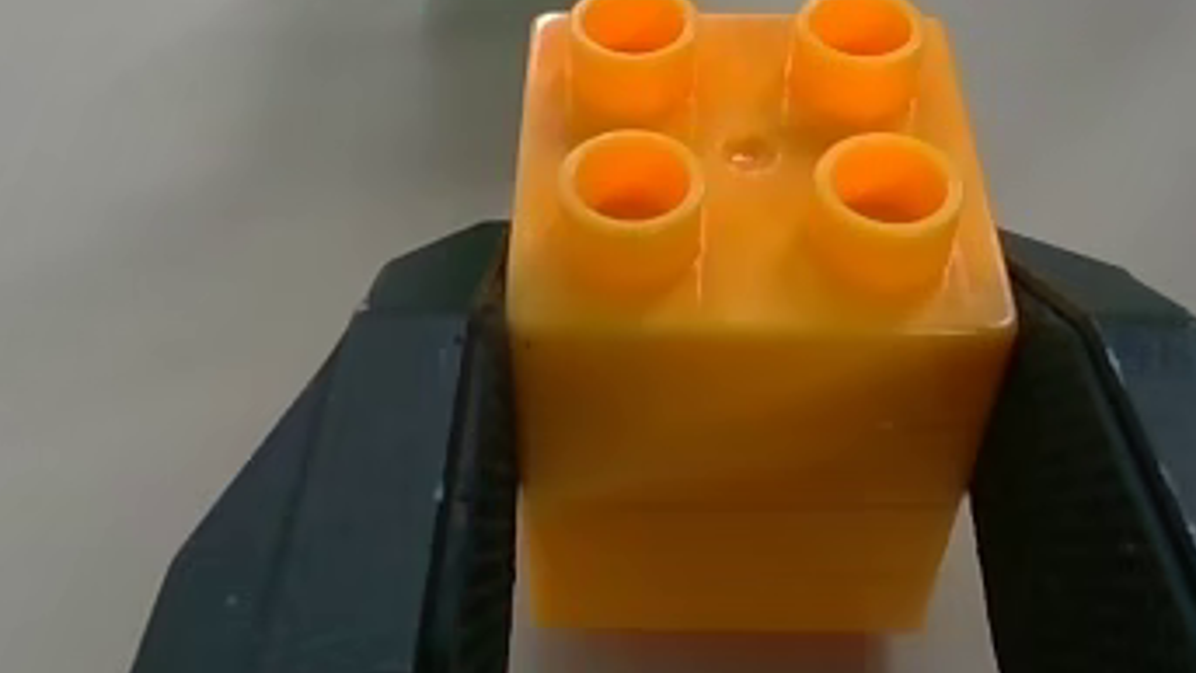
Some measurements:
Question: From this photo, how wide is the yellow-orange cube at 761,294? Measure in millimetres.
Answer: It's about 30 millimetres across.

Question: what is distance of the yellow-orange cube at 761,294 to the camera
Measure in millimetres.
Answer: That's 83 millimetres.

